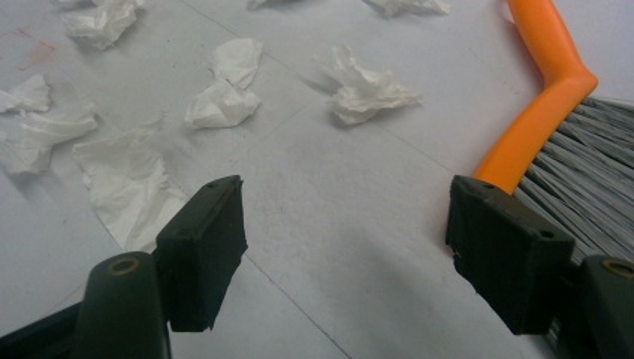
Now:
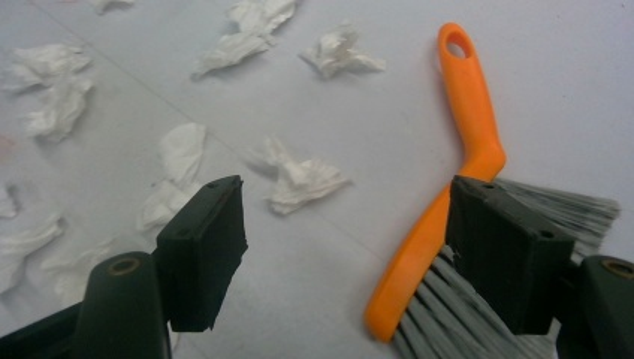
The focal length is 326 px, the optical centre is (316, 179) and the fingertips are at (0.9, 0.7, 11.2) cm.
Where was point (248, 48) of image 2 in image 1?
out of view
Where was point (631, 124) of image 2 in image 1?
out of view
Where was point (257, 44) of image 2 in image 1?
out of view
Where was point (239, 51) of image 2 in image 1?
out of view
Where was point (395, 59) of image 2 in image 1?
[458, 6]
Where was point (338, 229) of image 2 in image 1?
[408, 145]
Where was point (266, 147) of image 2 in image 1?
[333, 54]
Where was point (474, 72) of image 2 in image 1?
[548, 7]
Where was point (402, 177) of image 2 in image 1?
[475, 103]
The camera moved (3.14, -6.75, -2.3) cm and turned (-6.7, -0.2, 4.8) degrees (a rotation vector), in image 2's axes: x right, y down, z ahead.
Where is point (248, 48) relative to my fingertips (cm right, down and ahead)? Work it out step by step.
Match in image 1: out of view, so can't triangulate
Depth by eye ~ 23.1 cm
Right of the camera = (x - centre x) * depth / focal length = (248 - 316) * 23.1 / 326 = -4.8 cm
Down from the camera = (y - centre y) * depth / focal length = (48 - 179) * 23.1 / 326 = -9.3 cm
From the fingertips = (right, down, depth) - fingertips = (-4.8, -9.3, 23.1) - (0.9, 0.7, 11.2) = (-5.7, -10.0, 11.9) cm
If I closed now, would that point be between the fingertips? no
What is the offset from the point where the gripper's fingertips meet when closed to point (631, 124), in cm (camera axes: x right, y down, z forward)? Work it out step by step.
Match in image 1: out of view, so can't triangulate
Depth by eye ~ 19.8 cm
Right of the camera ~ 19.3 cm
Down from the camera ~ -3.3 cm
From the fingertips = (right, down, depth) - fingertips = (19.3, -3.3, 19.8) - (0.9, 0.7, 11.2) = (18.4, -4.0, 8.6) cm
If I closed now, would that point be between the fingertips? no
